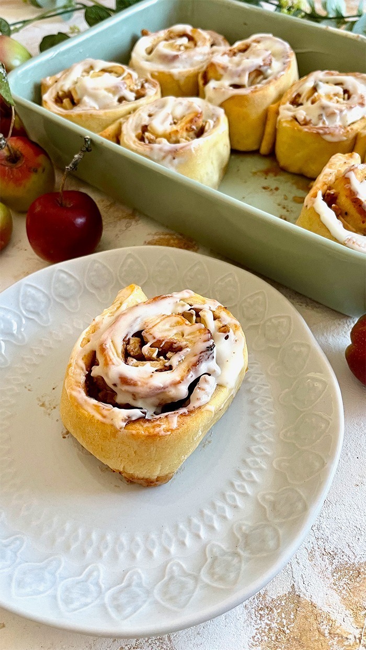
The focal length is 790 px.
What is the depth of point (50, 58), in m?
0.521
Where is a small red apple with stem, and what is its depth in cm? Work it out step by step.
Position in the image: (65, 221)
Endpoints: (52, 261), (88, 138)
Size in pixels = sqrt((88 - 52)**2 + (261 - 138)**2) = 128 px
True size ~ 7.2 cm
Distance = focal length * true size / size in pixels = 790 * 7.2 / 128 = 44.4 cm
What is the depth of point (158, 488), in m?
0.358
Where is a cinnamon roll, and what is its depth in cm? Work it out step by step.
Position in the image: (152, 380)
Endpoints: (95, 454), (213, 300)
Size in pixels = sqrt((213 - 95)**2 + (454 - 300)**2) = 194 px
True size ~ 8.6 cm
Distance = focal length * true size / size in pixels = 790 * 8.6 / 194 = 35.0 cm
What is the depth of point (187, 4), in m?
0.572
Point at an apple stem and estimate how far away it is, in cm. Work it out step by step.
Position in the image: (75, 164)
Endpoints: (58, 201), (89, 138)
Size in pixels = sqrt((89 - 58)**2 + (201 - 138)**2) = 70 px
True size ~ 3.8 cm
Distance = focal length * true size / size in pixels = 790 * 3.8 / 70 = 42.9 cm
